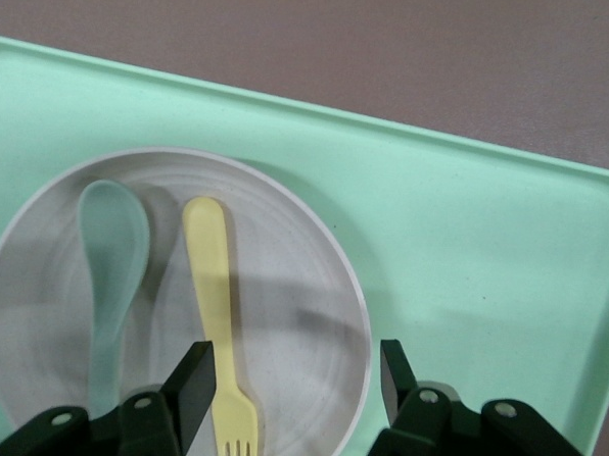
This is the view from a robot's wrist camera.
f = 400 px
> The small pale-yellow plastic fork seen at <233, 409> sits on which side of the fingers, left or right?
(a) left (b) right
a
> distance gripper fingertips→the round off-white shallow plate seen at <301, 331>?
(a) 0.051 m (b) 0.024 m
a
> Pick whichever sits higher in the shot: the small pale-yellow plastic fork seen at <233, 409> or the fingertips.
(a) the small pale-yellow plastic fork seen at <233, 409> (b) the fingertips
b
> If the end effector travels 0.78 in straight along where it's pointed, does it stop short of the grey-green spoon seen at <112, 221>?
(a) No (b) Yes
b
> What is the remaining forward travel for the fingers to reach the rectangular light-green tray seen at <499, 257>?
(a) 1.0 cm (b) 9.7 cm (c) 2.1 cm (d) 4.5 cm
d
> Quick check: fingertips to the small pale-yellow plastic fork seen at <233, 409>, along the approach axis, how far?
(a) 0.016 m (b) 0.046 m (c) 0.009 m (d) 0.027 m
b
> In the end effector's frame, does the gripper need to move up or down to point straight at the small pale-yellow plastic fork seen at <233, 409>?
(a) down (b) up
a
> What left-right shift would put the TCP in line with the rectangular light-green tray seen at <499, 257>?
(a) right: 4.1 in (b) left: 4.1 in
a
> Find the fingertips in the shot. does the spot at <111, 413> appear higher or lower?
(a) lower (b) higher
a
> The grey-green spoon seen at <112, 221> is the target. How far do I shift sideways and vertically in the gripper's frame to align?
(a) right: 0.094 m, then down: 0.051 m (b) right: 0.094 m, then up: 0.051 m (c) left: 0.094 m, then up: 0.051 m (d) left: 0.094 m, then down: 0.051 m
c
